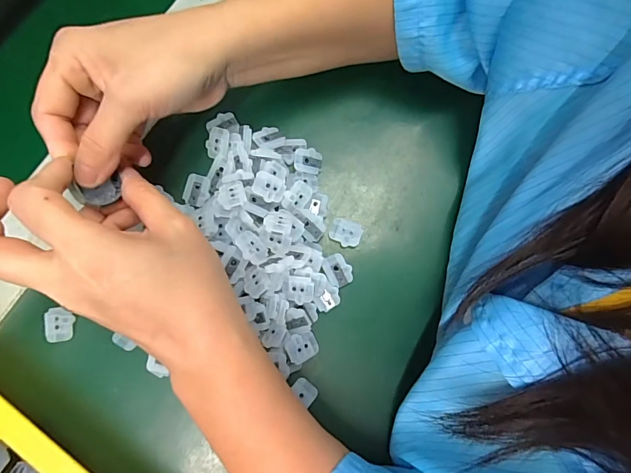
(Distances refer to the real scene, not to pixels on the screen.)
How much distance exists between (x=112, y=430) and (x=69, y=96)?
8.13 inches

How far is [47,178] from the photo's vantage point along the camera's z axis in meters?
0.184

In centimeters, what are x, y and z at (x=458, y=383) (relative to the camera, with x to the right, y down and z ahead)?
(7.0, 7.3, 20.3)

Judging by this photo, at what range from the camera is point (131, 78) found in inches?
7.40

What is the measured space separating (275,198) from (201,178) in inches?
2.26

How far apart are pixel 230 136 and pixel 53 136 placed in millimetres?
105

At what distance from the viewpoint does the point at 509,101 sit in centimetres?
24.1

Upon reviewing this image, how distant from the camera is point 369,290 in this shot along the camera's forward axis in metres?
0.274

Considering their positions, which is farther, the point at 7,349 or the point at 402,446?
the point at 7,349

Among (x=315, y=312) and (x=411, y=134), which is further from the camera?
(x=411, y=134)

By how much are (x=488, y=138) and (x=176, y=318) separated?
8.38 inches

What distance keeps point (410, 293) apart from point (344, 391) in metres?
0.077

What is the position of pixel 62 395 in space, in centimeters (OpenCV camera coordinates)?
(-16.4, 10.3, 25.3)

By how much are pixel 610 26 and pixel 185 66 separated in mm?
208

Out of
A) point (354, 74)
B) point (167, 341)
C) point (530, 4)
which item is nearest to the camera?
point (167, 341)

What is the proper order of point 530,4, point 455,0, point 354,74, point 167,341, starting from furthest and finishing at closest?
point 354,74 > point 455,0 > point 530,4 > point 167,341

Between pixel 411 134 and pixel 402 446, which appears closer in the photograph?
pixel 402 446

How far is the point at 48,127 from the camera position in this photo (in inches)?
8.18

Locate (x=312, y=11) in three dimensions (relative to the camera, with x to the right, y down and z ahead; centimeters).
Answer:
(-0.2, -12.7, 22.8)

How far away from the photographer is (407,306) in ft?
0.894

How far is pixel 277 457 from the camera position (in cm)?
18.8

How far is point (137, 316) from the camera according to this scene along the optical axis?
0.187 metres

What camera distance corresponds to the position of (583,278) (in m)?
0.183
